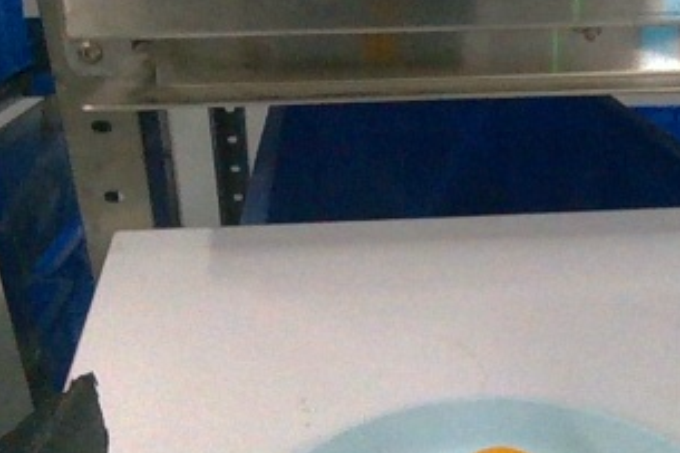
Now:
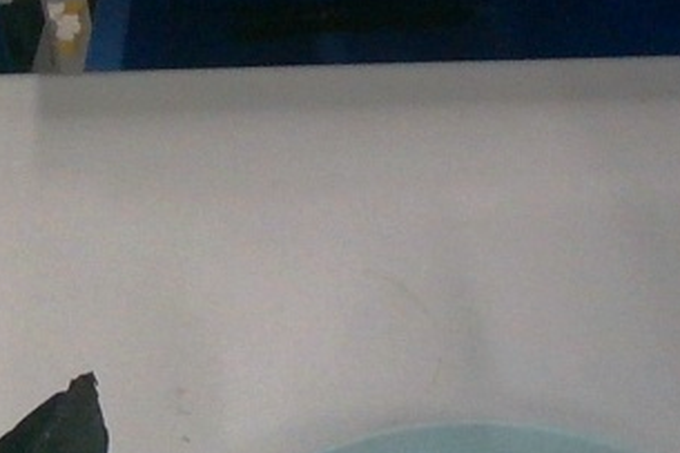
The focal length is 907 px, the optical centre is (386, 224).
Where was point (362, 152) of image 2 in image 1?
[434, 269]
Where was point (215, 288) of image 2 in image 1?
[329, 345]
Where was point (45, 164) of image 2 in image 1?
[215, 277]
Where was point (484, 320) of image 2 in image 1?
[519, 363]
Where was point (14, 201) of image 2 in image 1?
[195, 298]
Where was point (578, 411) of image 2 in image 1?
[585, 415]
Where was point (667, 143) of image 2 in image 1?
[665, 260]
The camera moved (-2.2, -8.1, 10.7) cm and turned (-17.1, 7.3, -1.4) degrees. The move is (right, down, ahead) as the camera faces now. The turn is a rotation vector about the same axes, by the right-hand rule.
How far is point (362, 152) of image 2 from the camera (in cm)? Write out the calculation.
Same point in image 1: (434, 269)
Lens distortion: small
Corrected for the turn = (434, 269) rotated by (17.1, -7.3, 1.4) degrees = (319, -7)
Parallax in y = -7 - 152 = -159 px
Pixels from centre = -7 - 224 = -231 px
Depth = (focal length * move down - pixels from centre * move ahead) / parallax = (907 * (-8.1) - (-231) * 10.7) / (-159) = (-7346.7 - (-2471.7)) / (-159) = -4875 / (-159) = 30.7 cm
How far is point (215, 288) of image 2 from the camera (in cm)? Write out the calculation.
Same point in image 1: (329, 345)
Lens distortion: small
Corrected for the turn = (329, 345) rotated by (17.1, -7.3, 1.4) degrees = (210, 69)
Parallax in y = 69 - 288 = -219 px
Pixels from centre = 69 - 224 = -155 px
Depth = (focal length * move down - pixels from centre * move ahead) / parallax = (907 * (-8.1) - (-155) * 10.7) / (-219) = (-7346.7 - (-1658.5)) / (-219) = -5688.2 / (-219) = 26.0 cm
